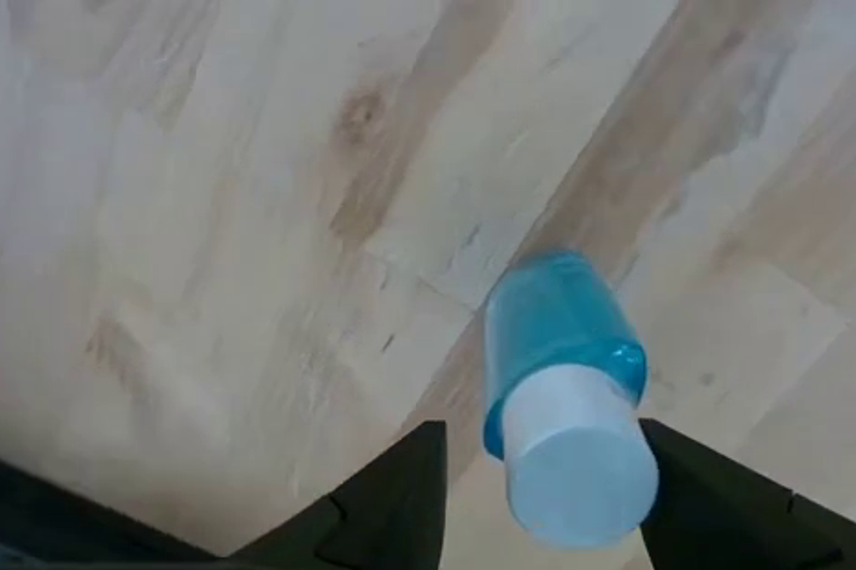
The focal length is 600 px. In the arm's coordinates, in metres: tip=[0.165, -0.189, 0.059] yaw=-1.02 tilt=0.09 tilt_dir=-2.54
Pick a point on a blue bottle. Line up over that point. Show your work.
Blue bottle: pixel (565, 402)
Going straight down, the gripper lands at: (534, 439)
Offset right in the picture ≈ 0.004 m
Offset up in the picture ≈ 0.014 m
Picture right, in the arm's axes = (cos(yaw), sin(yaw)) = (cos(-1.02), sin(-1.02)) = (0.523, -0.852)
Picture up, in the arm's axes = (-sin(yaw), cos(yaw)) = (0.852, 0.523)
Move = offset right · picture right + offset up · picture up = 0.004 · (0.523, -0.852) + 0.014 · (0.852, 0.523) = (0.014, 0.004) m
Target = tip + move = (0.165, -0.189) + (0.014, 0.004) = (0.179, -0.185) m
Distance to move = √(0.014² + 0.004²) = 0.015 m
Lined up before the move (within 0.02 m)? 0.015 < 0.02, so yes
